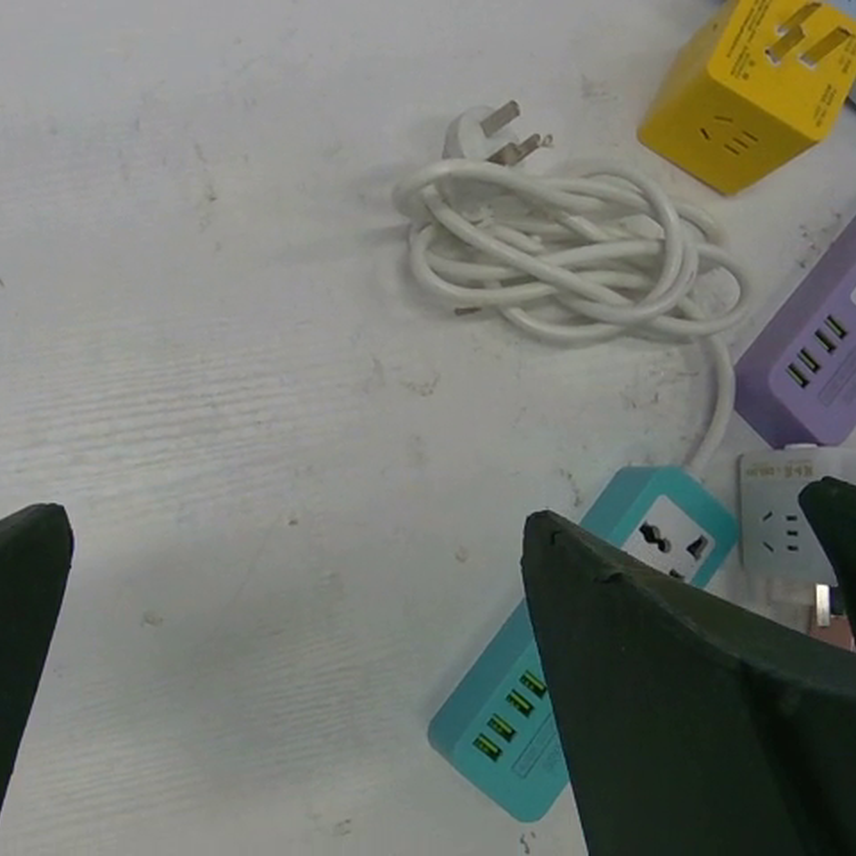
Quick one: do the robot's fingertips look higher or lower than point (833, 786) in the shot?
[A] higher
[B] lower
A
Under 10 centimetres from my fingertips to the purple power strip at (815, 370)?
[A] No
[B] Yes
A
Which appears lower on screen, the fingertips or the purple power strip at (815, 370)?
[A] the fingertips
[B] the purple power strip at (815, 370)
A
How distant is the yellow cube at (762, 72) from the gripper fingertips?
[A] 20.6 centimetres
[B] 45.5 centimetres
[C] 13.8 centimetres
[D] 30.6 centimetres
D
